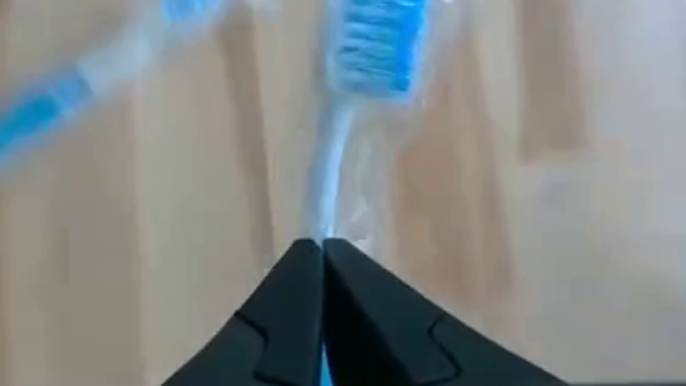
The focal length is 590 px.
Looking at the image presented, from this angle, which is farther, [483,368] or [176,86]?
[176,86]

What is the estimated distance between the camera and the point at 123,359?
0.571 feet

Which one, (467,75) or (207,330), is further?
(467,75)

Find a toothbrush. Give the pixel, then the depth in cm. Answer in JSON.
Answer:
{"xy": [366, 46], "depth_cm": 20.8}

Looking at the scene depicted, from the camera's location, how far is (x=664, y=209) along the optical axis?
0.752 feet

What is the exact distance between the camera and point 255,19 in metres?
0.20

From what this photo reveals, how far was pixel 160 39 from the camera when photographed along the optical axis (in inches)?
7.48

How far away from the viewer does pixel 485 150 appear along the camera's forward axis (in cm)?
21.5

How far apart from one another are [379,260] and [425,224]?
0.067ft

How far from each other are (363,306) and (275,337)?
0.01m

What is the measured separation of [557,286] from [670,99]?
0.09 m

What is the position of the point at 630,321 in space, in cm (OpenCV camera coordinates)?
(9.9, 4.4, 22.0)

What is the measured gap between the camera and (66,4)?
0.604 ft

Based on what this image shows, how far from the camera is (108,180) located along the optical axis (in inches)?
7.06

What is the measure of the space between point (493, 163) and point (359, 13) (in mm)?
70

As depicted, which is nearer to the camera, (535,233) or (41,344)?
(41,344)

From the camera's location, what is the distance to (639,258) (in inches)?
8.82

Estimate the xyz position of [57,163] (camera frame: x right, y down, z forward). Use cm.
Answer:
(-8.9, -0.9, 17.6)
